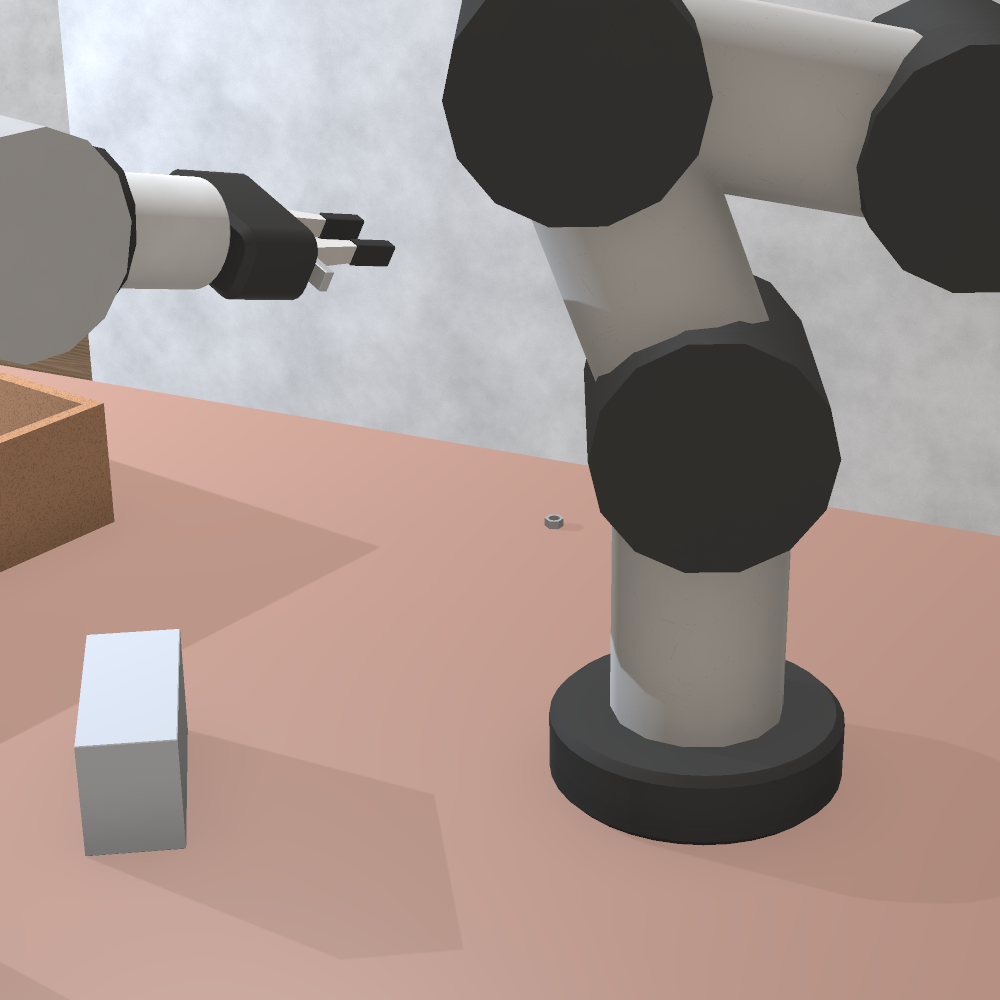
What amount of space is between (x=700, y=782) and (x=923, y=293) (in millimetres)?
730

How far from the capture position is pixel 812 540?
1.230 m

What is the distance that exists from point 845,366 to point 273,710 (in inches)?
27.55

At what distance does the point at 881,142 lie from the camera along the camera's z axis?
0.847 meters

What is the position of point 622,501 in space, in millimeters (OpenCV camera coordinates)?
(50, 1, 881)

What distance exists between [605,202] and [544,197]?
0.078ft

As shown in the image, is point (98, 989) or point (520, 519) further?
point (520, 519)

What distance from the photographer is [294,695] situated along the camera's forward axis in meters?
1.066

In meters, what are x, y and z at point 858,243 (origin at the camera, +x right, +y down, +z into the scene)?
(0.263, -0.188, 1.569)

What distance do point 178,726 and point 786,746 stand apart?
26.7cm

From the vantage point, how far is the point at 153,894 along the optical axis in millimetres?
906

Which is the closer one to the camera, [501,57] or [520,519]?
[501,57]

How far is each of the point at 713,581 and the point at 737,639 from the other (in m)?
0.031

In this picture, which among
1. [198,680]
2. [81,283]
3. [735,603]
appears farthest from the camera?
[198,680]

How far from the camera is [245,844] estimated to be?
37.05 inches

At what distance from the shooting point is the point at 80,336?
987 mm

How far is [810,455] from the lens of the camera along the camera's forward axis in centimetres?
87.1

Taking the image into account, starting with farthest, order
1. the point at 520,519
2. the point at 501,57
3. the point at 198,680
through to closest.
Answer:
the point at 520,519 > the point at 198,680 > the point at 501,57

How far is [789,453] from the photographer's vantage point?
0.871 m

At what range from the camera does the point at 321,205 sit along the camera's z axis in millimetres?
1761

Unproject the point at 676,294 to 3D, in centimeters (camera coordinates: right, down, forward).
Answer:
(7.1, -8.3, 86.4)

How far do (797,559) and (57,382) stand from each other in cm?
56.3

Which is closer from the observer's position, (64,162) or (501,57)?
(501,57)
